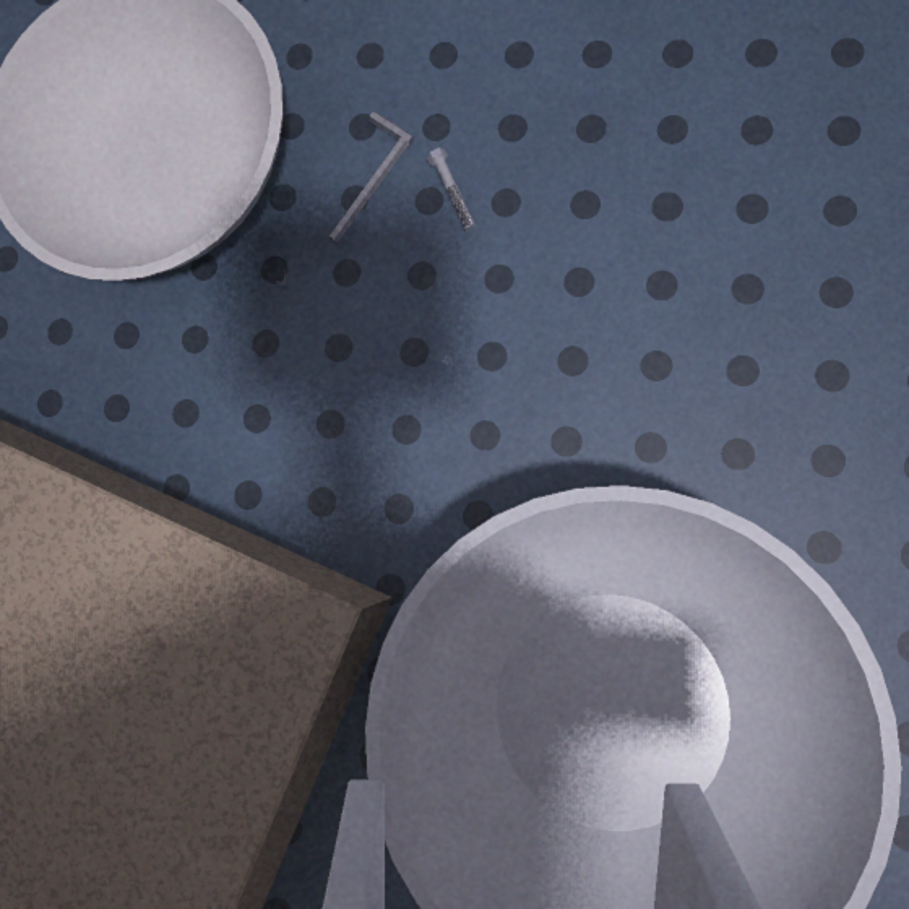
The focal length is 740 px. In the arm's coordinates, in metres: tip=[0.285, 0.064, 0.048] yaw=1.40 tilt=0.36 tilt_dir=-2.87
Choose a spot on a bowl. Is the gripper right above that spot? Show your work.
Bowl: at (622, 702)
Where the gripper would land: (542, 700)
Error right in the image: about 0.019 m
Error up in the image: about 0.001 m
Image right, in the arm's axes = (cos(yaw), sin(yaw)) = (cos(1.40), sin(1.40)) = (0.170, 0.985)
Image up, in the arm's axes = (-sin(yaw), cos(yaw)) = (-0.985, 0.170)
Move = error right * image right + error up * image up = 0.019 * (0.170, 0.985) + 0.001 * (-0.985, 0.170) = (0.002, 0.019) m
New position = tip + move = (0.285, 0.064) + (0.002, 0.019) = (0.287, 0.083) m
Distance to move = sqrt(0.002^2 + 0.019^2) = 0.019 m
Lined up (within 0.02 m)? 0.019 < 0.02, so yes
